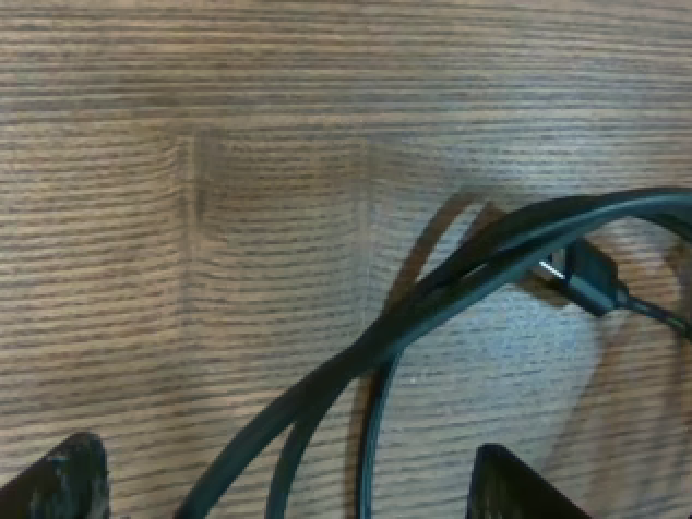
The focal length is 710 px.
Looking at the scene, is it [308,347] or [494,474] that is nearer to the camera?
[494,474]

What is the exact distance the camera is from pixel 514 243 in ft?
0.510

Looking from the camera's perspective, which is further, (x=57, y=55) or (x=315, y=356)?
(x=315, y=356)

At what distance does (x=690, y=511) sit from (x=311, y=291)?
0.414ft

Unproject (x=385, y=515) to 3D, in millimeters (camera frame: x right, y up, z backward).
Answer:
(8, -55, -156)

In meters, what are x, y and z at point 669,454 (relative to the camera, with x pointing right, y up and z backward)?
(0.083, -0.050, -0.192)

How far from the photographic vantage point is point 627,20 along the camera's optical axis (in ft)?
0.575

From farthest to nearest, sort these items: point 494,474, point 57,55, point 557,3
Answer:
point 557,3, point 57,55, point 494,474

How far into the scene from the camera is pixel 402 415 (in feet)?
0.512

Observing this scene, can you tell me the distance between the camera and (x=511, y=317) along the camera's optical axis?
0.547 feet

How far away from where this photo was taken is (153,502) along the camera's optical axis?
135 millimetres

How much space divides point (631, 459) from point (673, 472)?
0.61 inches

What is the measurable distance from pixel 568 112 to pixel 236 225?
85mm

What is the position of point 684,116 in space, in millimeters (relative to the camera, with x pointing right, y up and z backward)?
(86, 37, -185)

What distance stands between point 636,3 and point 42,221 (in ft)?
0.484

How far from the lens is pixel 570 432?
0.177 metres

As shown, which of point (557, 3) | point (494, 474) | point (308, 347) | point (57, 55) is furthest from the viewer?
point (557, 3)

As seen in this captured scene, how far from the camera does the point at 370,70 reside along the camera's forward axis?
147 mm

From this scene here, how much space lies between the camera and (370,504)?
153mm

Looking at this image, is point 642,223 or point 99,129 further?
point 642,223

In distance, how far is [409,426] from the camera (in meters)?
0.157

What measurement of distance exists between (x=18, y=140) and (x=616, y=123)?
13.6 cm

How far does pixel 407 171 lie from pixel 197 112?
0.153 ft
